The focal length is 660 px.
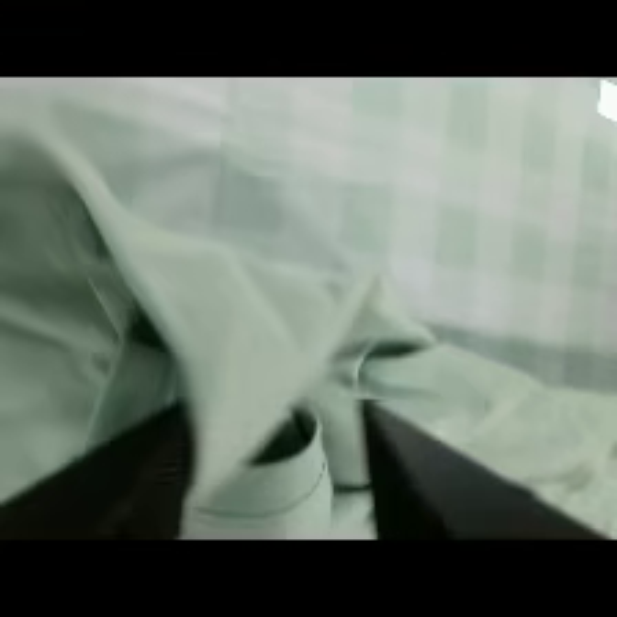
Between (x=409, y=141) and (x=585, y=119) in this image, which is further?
(x=585, y=119)

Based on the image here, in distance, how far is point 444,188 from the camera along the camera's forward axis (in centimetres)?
41.1

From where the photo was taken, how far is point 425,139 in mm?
398

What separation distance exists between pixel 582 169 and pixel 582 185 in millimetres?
12

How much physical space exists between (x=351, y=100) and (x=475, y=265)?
0.464ft

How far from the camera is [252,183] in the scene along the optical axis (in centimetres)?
32.4

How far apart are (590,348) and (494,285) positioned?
13.7 centimetres

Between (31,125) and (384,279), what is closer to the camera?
(31,125)

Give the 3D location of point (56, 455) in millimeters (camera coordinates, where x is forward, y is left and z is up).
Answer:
(267, 93, -55)

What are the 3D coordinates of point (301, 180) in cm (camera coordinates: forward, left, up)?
(34.3, -0.7, 7.2)

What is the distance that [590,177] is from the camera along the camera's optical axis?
1.686ft

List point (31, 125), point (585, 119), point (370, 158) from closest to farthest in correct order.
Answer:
point (31, 125) → point (370, 158) → point (585, 119)

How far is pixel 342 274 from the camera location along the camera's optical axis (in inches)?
14.27

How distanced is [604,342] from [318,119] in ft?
1.087

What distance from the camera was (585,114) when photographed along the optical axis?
19.87 inches

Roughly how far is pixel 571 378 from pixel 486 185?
176mm

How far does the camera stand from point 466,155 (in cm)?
42.3

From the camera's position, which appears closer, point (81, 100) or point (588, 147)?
point (81, 100)

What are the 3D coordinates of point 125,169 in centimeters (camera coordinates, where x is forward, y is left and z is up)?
(28.4, 7.0, 6.4)

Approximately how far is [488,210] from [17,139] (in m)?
0.302

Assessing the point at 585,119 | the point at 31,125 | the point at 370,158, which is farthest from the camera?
the point at 585,119

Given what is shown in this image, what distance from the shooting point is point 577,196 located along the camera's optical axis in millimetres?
503

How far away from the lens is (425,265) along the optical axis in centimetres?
40.3
